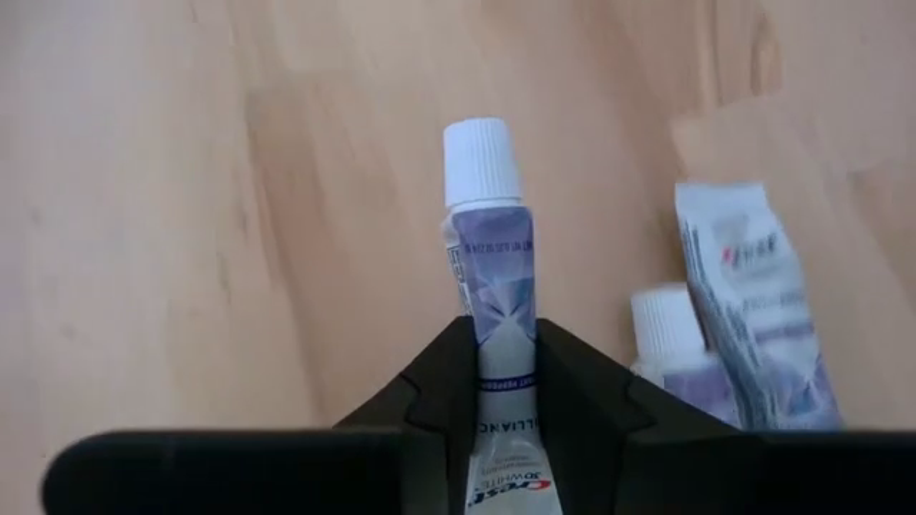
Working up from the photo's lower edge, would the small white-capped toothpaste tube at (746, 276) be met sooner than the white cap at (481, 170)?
yes
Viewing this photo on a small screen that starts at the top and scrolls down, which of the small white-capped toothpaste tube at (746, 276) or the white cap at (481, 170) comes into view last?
the small white-capped toothpaste tube
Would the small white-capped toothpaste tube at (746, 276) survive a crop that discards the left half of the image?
yes
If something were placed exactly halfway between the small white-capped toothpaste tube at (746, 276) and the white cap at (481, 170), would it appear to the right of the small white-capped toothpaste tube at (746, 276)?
no
